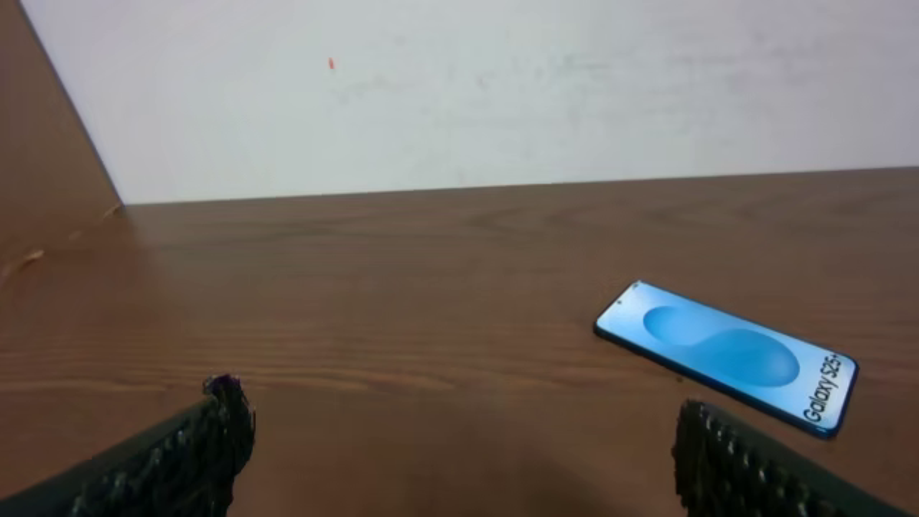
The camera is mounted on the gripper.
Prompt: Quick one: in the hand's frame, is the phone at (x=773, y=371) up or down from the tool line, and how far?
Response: 128 millimeters down

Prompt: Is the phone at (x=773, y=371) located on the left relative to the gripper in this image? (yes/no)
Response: no

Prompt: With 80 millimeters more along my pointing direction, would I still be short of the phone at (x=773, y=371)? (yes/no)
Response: yes

